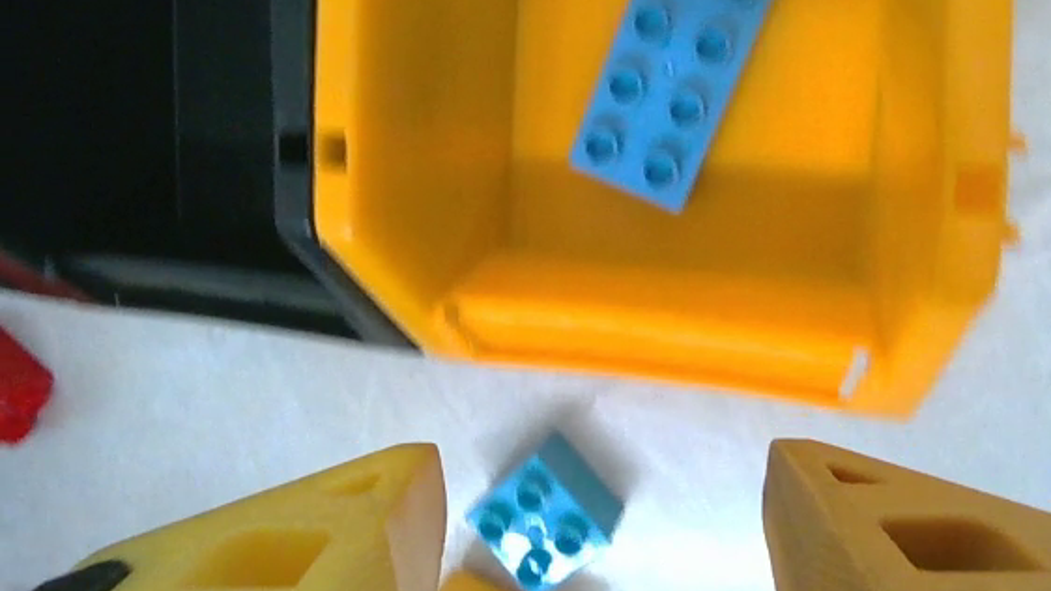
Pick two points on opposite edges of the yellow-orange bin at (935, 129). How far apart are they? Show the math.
Real size ≈ 11.9 cm
Edges: (317, 77), (1011, 87)
Size in the image = sqrt((1011 - 317)^2 + (87 - 77)^2) = 694 px
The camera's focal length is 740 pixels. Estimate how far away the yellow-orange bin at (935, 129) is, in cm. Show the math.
Distance from the camera = focal length * real size / size in the image = 740 * 11.9 / 694 = 12.7 cm
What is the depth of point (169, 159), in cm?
24.1
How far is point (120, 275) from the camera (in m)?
0.21
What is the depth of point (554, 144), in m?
0.21
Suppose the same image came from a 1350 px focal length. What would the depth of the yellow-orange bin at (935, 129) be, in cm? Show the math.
Distance from the camera = focal length * real size / size in the image = 1350 * 11.9 / 694 = 23.1 cm
